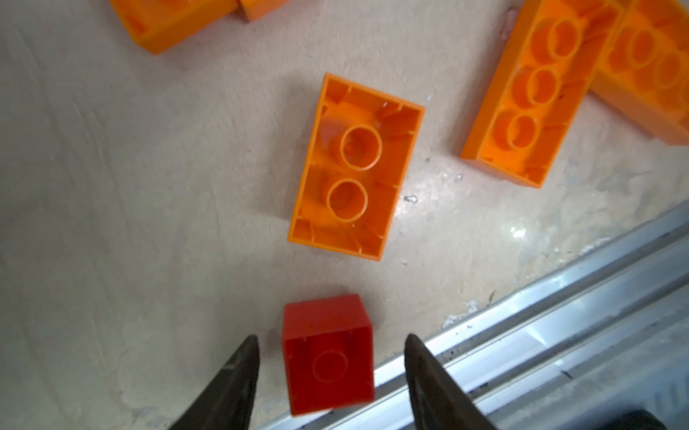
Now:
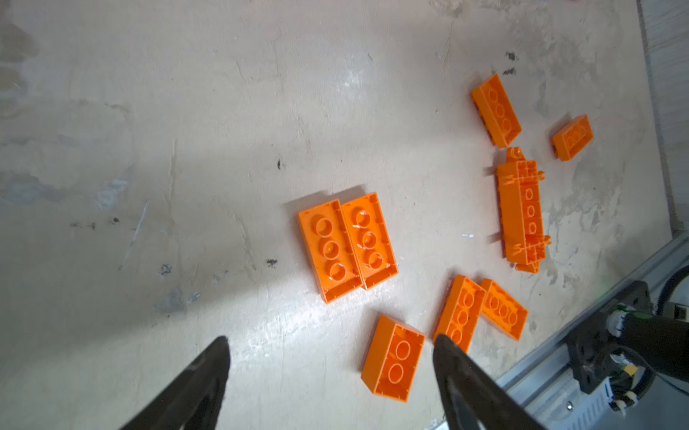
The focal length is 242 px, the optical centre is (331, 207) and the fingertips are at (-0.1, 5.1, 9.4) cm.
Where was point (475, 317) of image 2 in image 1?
[581, 85]
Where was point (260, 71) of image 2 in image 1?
out of view
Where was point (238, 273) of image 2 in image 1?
out of view
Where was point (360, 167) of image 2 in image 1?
out of view
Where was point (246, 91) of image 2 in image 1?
out of view
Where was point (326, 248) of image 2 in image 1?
out of view
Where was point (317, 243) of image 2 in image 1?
out of view
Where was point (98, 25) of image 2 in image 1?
out of view
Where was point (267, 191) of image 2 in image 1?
out of view
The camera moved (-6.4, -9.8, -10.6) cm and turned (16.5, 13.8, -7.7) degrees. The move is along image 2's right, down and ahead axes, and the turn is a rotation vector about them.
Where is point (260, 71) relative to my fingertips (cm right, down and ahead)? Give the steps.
In image 1: out of view, so can't triangulate
Depth ~ 17.2 cm
Right of the camera ~ -5.0 cm
Down from the camera ~ -9.0 cm
From the fingertips = (right, down, depth) - fingertips = (-5.0, -9.0, 17.2) - (-0.1, 5.1, 9.4) = (-4.9, -14.1, 7.8) cm
Between the fingers? no
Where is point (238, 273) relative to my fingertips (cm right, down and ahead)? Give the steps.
In image 1: out of view, so can't triangulate
Depth ~ 16.2 cm
Right of the camera ~ -6.2 cm
Down from the camera ~ 4.2 cm
From the fingertips = (right, down, depth) - fingertips = (-6.2, 4.2, 16.2) - (-0.1, 5.1, 9.4) = (-6.1, -0.9, 6.8) cm
Between the fingers? no
